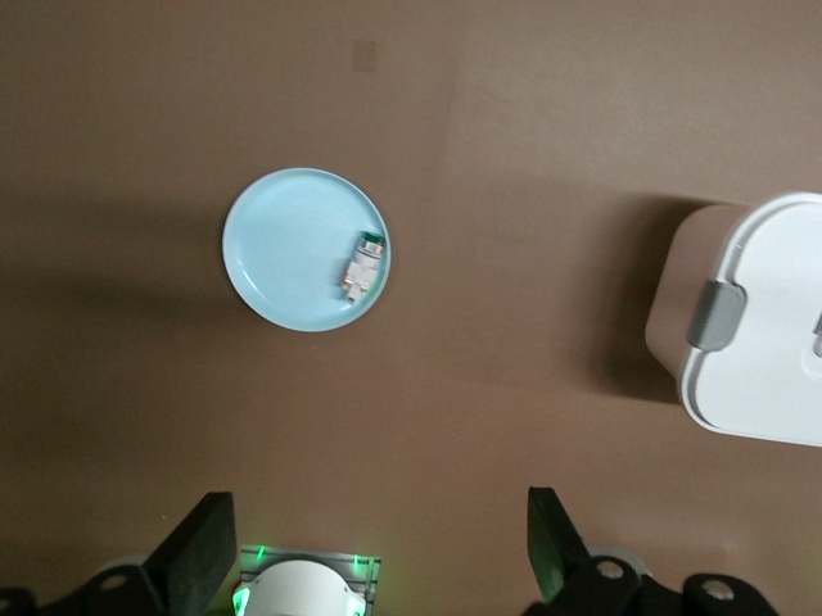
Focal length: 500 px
Input: Must the end effector translate rightward to align with the light blue plate @ <296, 225>? Answer yes or no.
Output: no
Input: If I'm looking through this camera, how far away is the light blue plate @ <296, 225>? Round it.
Output: Depth: 56cm.
